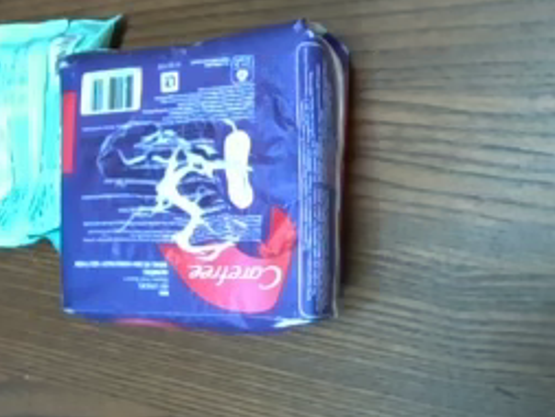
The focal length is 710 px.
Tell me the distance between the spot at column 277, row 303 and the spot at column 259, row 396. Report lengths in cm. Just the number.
8.4
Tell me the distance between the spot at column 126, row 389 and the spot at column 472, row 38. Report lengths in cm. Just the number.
24.4
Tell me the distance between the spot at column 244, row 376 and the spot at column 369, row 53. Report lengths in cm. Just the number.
16.4
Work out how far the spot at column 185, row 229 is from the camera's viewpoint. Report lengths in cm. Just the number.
29.4
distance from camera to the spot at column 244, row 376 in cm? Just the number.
34.7
